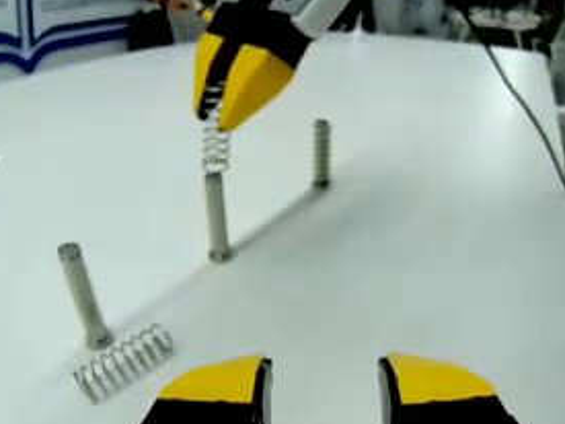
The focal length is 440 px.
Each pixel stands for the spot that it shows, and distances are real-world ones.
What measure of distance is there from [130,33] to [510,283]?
2587mm

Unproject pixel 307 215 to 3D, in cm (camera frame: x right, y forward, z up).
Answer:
(1.9, 33.1, -0.2)

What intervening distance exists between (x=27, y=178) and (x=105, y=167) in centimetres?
8.7

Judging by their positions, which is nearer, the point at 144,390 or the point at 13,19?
the point at 144,390

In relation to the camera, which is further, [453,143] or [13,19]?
[13,19]

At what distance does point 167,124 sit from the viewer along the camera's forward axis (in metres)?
0.54

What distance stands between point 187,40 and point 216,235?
1.32m

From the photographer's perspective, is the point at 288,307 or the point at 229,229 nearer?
the point at 288,307

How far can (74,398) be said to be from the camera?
0.576 ft

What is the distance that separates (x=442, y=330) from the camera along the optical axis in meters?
0.22

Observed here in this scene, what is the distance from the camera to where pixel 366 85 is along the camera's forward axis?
74.0 cm

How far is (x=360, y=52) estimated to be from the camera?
110.5 centimetres

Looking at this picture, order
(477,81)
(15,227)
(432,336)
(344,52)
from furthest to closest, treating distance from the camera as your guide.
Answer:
(344,52) → (477,81) → (15,227) → (432,336)

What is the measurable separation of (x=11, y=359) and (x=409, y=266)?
0.24 meters

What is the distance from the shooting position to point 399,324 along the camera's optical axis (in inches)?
8.76

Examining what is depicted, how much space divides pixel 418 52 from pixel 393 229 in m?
1.00

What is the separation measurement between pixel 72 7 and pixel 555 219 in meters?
2.48

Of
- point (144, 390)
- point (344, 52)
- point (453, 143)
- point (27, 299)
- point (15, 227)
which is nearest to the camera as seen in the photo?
point (144, 390)

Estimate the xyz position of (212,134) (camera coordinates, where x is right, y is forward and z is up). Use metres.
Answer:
(-0.039, 0.234, 0.042)

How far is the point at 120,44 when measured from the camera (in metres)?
2.38

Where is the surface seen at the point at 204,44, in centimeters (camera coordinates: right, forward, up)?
(-4.6, 23.3, 9.4)

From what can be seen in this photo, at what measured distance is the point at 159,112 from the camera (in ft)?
1.96

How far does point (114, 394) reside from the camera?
7.12 inches
